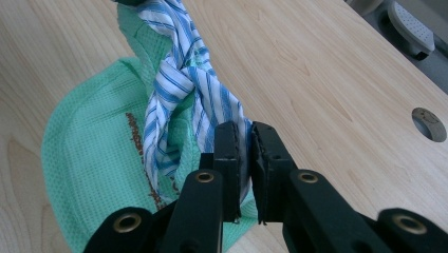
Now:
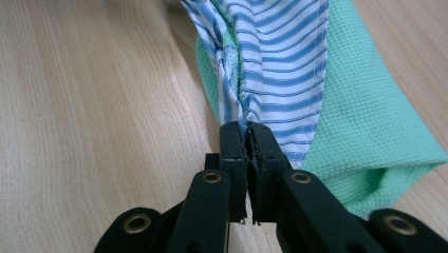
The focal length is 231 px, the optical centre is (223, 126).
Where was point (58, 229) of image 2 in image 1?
out of view
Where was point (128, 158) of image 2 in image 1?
out of view
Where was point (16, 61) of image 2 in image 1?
out of view
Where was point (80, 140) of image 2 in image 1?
out of view
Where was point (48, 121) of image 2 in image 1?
out of view
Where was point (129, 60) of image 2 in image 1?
out of view
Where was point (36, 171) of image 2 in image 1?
out of view
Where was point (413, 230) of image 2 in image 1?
on the gripper
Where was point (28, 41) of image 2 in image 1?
out of view
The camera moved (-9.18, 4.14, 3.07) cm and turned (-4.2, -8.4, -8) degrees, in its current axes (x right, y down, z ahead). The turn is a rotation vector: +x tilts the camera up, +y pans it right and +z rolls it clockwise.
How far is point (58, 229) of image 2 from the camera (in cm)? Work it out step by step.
Same point in image 1: out of view, so can't triangulate
Depth by eye ≈ 10.5 cm
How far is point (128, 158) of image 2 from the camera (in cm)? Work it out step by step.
Same point in image 1: out of view, so can't triangulate
Depth by eye ≈ 12.1 cm
